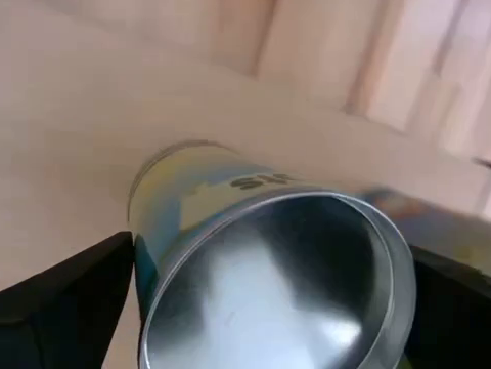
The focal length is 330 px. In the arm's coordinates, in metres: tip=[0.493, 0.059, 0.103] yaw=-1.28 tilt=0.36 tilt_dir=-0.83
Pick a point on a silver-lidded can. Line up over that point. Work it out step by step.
Silver-lidded can: at (275, 273)
Where the gripper would land: (254, 243)
Error right in the picture ≈ -0.003 m
Error up in the picture ≈ 0.000 m
Picture right, in the arm's axes = (cos(yaw), sin(yaw)) = (cos(-1.28), sin(-1.28)) = (0.287, -0.958)
Picture up, in the arm's axes = (-sin(yaw), cos(yaw)) = (0.958, 0.287)
Move = error right × picture right + error up × picture up = -0.003 × (0.287, -0.958) + 0.000 × (0.958, 0.287) = (-0.001, 0.003) m
New position = tip + move = (0.493, 0.059) + (-0.001, 0.003) = (0.492, 0.062) m
Distance to move = √((-0.001)² + 0.003²) = 0.003 m
Lined up to begin with (within 0.02 m)? 0.003 < 0.02, so yes
